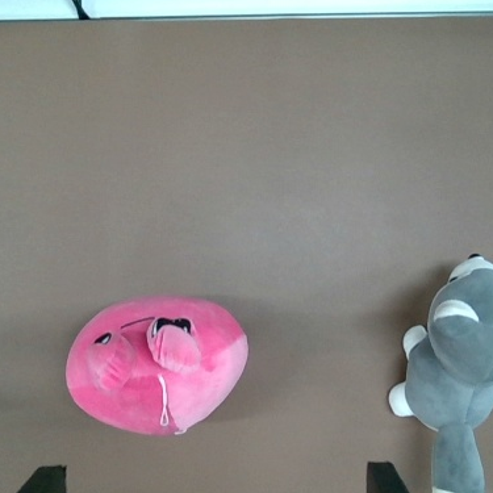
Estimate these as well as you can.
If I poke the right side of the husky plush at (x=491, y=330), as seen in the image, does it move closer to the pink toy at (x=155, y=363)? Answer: Yes.
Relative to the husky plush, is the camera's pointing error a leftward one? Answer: Yes.
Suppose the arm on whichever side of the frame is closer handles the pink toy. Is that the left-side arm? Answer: Yes.
